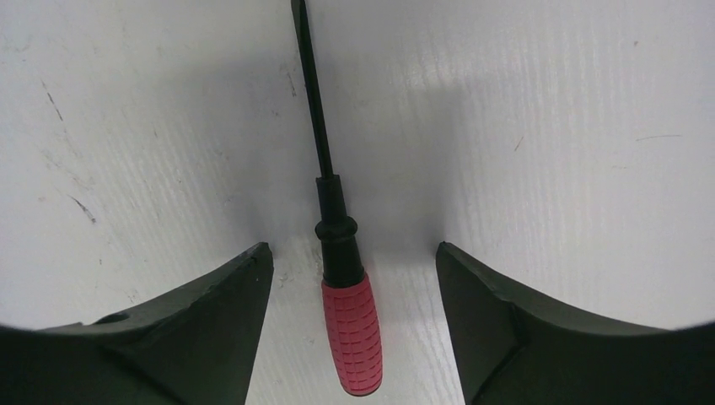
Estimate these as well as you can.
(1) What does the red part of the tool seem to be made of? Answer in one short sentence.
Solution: It seems to be made of plastic or rubber.
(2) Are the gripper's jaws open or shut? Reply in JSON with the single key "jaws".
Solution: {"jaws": "open"}
(3) depth of the spot at (206, 87)
Use cm. Roughly is fine.
Solution: 13 centimetres
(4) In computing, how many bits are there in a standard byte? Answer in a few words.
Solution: Eight bits
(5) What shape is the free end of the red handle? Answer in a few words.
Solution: Rounded and blunt
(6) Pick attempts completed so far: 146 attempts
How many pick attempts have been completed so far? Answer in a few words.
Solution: 146 attempts
